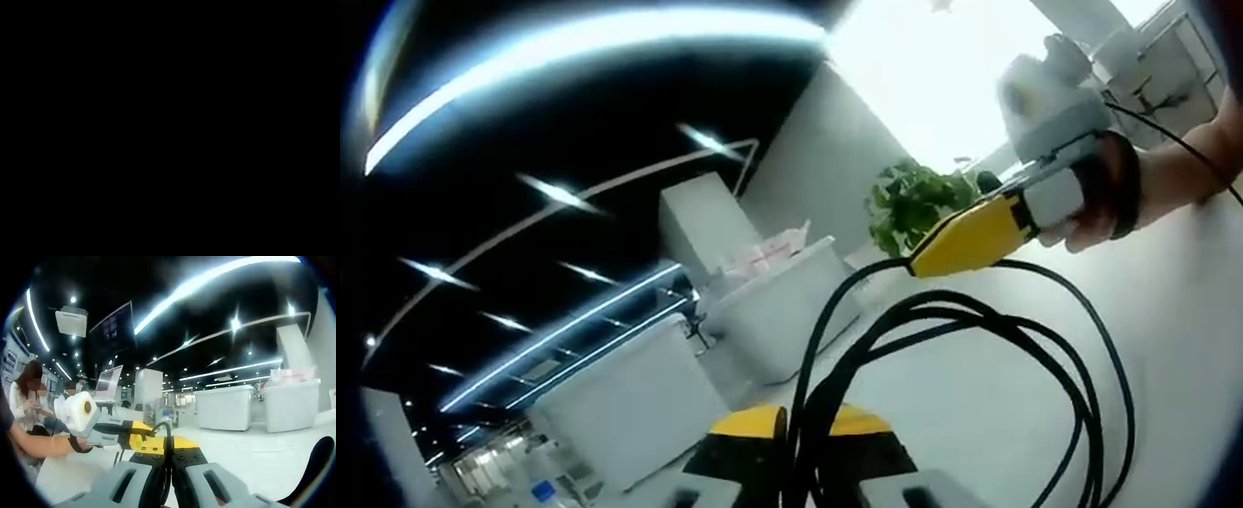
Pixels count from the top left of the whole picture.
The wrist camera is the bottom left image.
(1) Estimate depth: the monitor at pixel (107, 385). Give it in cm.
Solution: 70.0
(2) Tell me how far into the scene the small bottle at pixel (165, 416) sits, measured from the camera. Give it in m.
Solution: 0.540
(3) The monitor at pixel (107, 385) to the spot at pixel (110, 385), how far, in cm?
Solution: 4.2
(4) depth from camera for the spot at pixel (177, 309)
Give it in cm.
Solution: 220.4
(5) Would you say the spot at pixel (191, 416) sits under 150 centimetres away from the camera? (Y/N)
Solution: N
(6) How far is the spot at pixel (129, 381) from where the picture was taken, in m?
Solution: 5.452
